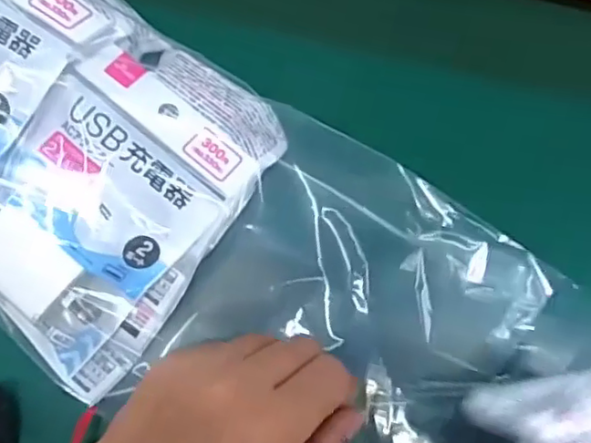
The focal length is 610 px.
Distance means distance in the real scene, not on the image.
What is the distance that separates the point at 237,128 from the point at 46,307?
0.121m

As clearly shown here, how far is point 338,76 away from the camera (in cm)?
42.0

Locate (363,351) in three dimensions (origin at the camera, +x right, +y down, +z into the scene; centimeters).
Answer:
(3.3, 6.5, 31.0)

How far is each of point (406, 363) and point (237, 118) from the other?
146 millimetres

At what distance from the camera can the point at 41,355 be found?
0.278m

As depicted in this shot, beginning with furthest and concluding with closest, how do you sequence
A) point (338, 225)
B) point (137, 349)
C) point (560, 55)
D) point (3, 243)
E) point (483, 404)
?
point (560, 55) > point (338, 225) > point (137, 349) > point (3, 243) > point (483, 404)

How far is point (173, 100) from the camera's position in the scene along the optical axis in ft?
0.945

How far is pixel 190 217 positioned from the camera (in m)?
0.276

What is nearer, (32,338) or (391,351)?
(32,338)

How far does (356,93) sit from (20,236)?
24.5 centimetres

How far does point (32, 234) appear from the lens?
0.873 feet

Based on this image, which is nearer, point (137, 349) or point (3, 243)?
point (3, 243)

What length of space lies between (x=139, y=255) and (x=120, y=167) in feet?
0.135

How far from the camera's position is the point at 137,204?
0.896 ft

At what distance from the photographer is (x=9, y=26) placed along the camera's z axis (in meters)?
0.264

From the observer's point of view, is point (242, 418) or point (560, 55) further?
point (560, 55)

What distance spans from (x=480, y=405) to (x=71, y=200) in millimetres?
189

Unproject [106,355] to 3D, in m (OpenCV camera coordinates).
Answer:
(-0.093, 0.066, 0.294)

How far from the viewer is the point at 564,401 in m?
0.217

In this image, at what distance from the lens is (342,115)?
0.426 metres

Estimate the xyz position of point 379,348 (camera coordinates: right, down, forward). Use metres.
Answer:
(0.041, 0.064, 0.310)

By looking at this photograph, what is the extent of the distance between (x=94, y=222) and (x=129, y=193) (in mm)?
20

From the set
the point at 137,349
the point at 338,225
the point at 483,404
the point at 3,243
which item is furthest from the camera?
the point at 338,225
